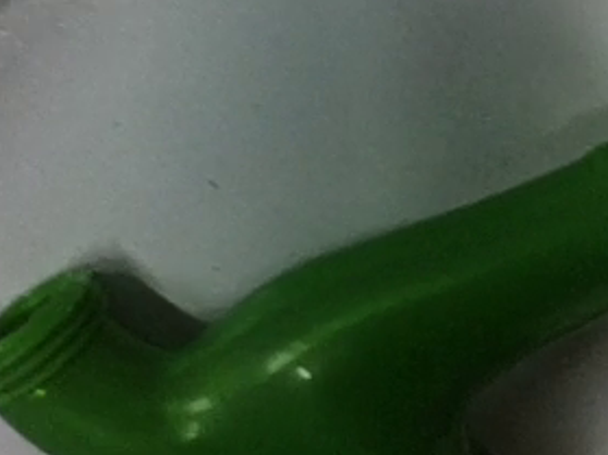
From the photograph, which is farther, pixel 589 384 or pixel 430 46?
pixel 589 384

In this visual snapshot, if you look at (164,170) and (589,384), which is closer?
(164,170)

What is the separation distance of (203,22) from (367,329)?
38 millimetres

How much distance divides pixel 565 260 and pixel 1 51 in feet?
0.216

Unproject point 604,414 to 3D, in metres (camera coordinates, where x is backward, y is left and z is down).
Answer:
(-0.116, -0.050, 0.032)

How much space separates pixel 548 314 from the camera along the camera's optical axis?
78 mm

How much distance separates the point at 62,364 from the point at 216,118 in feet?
0.107

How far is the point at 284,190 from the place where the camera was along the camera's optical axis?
91 mm

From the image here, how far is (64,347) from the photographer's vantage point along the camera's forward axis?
0.078m

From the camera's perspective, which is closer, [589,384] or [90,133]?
[90,133]

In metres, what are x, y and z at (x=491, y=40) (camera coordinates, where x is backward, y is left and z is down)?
(-0.085, -0.022, -0.022)

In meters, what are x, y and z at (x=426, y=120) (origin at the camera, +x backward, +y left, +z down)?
(-0.089, -0.015, -0.013)

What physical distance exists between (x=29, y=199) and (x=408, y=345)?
0.156ft

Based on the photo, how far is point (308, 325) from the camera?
0.076m

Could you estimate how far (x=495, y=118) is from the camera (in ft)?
0.295

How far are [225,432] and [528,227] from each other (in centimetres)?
3.9

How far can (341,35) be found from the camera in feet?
0.273

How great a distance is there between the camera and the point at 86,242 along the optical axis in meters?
0.090

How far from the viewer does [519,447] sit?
116 mm

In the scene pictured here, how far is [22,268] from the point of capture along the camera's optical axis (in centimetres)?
9.1
